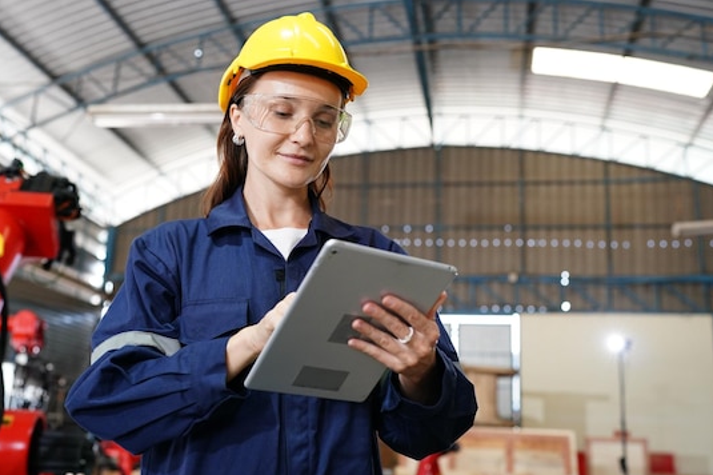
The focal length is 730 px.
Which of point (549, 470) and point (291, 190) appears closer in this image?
point (291, 190)

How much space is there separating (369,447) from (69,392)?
739 millimetres

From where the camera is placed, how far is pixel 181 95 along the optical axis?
19505 millimetres

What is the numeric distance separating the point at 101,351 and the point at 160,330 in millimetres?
145

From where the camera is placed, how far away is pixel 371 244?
2146 mm

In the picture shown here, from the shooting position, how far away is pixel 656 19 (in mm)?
16130

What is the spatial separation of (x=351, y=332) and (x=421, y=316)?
0.53ft

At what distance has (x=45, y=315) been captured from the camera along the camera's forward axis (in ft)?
67.0

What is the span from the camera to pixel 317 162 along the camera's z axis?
6.60 feet

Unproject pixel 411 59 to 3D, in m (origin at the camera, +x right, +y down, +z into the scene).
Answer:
(1.42, -4.65, 19.17)

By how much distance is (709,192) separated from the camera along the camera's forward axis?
22075 mm

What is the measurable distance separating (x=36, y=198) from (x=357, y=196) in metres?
20.0

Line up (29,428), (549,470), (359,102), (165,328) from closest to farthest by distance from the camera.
(165,328) → (29,428) → (549,470) → (359,102)

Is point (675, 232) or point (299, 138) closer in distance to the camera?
point (299, 138)

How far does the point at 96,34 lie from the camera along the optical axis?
1602 cm

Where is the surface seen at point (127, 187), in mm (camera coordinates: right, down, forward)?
(-7368, -1606, 23368)

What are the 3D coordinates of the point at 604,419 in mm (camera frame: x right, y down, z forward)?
(6450, 4737, 19256)

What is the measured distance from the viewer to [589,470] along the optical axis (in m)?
17.5

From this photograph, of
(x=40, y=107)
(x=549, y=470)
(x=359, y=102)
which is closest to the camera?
(x=549, y=470)

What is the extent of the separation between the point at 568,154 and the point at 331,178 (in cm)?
2169

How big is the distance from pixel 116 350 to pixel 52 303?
20282 millimetres

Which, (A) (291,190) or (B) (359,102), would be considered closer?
(A) (291,190)

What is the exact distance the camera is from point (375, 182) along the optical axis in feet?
77.5
